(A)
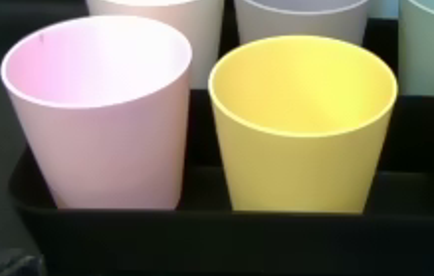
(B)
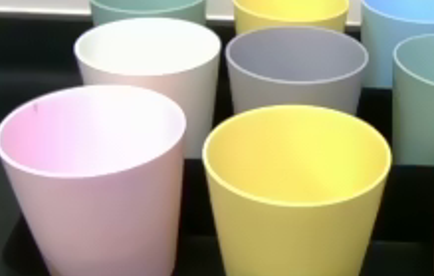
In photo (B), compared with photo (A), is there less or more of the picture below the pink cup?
Less
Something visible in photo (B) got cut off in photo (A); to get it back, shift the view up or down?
Up
